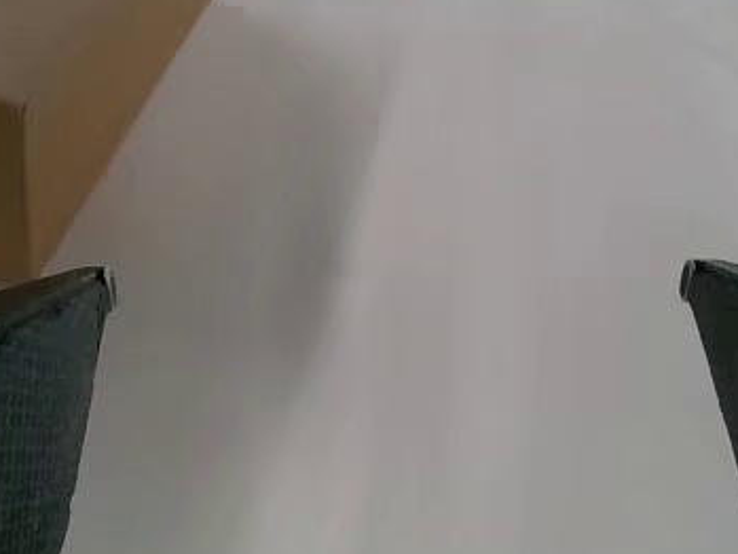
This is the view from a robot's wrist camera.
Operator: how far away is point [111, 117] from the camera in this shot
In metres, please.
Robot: About 0.216m from the camera.
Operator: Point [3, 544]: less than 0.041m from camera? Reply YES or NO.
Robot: NO
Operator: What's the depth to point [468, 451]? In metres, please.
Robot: Maybe 0.196m.
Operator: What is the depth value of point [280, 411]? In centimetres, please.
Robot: It's 19.3cm away.
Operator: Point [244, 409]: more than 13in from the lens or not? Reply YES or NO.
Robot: NO
